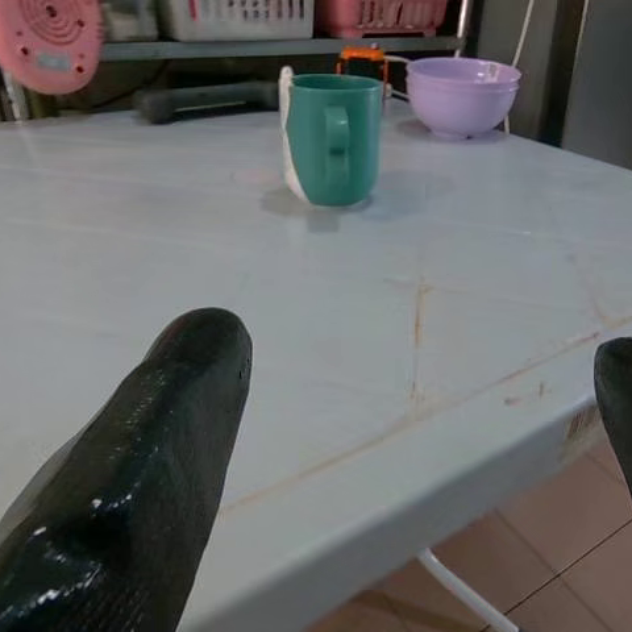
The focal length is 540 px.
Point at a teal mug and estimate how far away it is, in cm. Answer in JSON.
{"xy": [328, 111], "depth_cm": 38.8}
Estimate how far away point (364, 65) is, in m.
0.73
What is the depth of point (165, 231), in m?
0.41
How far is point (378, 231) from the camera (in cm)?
42.0
